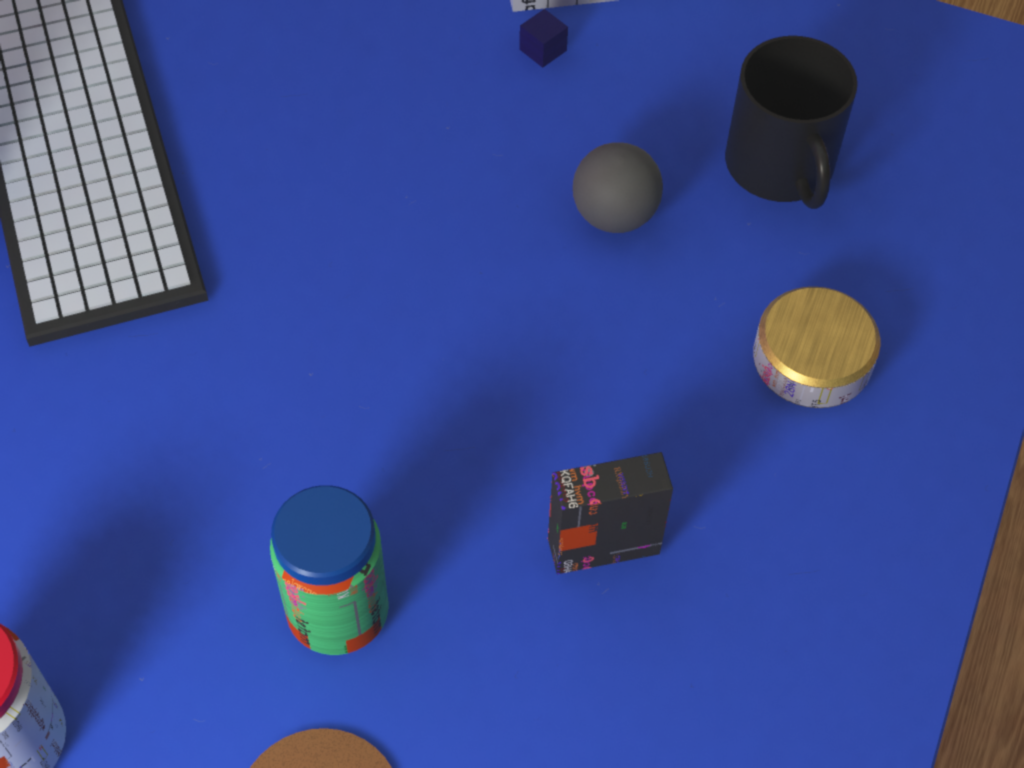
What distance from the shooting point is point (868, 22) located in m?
1.34

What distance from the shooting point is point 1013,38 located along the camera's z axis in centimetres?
133.5

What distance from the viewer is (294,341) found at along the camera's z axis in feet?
3.84

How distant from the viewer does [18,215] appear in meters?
1.20

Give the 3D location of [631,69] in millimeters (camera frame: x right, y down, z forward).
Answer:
(96, -253, 1312)

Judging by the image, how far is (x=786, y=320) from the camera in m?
1.14

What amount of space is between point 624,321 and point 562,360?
5.7 cm

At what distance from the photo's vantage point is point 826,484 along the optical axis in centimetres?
111.3

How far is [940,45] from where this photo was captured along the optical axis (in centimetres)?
133.0

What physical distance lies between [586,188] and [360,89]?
0.23m

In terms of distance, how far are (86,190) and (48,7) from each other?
7.60 inches

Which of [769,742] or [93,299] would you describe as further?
[93,299]

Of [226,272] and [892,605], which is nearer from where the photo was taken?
[892,605]

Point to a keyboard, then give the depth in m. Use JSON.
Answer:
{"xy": [85, 174], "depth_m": 1.226}

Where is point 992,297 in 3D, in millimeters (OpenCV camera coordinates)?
(353, -64, 1198)

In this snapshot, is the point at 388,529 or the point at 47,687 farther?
the point at 388,529

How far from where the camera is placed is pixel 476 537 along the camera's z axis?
42.85 inches

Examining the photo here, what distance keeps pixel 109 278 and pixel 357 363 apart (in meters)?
0.19

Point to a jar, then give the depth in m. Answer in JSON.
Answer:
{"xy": [329, 569], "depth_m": 0.946}
